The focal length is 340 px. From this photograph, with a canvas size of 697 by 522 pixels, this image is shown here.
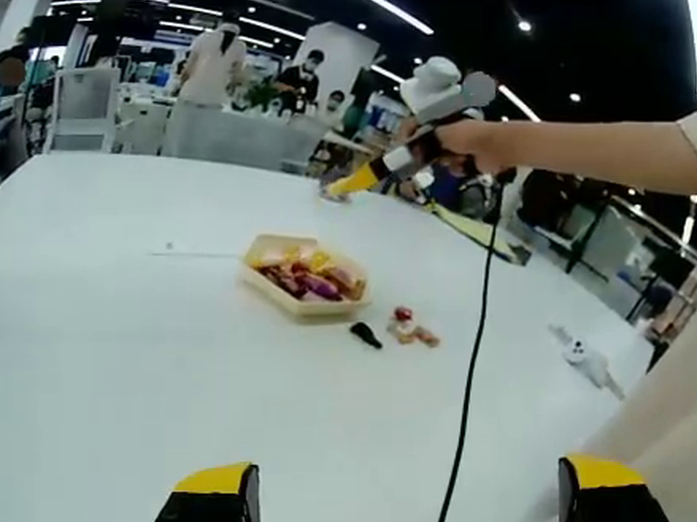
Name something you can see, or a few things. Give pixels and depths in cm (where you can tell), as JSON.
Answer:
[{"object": "large white table", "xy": [77, 327]}, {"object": "shallow tan container", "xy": [302, 276], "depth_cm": 50.1}]

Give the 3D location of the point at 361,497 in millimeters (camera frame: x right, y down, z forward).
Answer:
(4, 198, 234)

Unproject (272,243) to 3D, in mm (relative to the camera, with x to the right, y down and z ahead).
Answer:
(-131, -32, 567)

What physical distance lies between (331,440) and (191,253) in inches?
14.26

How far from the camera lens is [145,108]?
1.992m

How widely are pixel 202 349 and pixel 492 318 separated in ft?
1.900

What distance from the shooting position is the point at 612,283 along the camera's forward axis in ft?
12.970

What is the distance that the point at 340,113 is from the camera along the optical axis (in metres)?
4.231

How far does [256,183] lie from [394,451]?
831mm

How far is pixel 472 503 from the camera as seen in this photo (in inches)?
9.77

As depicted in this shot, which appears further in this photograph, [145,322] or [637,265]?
[637,265]

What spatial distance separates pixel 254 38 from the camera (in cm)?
508.2

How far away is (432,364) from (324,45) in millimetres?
5913

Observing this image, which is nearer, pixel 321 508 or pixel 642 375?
pixel 321 508

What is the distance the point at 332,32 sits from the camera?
481.2cm

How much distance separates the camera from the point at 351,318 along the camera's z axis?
1.603ft

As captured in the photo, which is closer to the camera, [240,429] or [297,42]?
[240,429]

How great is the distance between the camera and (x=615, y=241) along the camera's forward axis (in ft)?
13.595
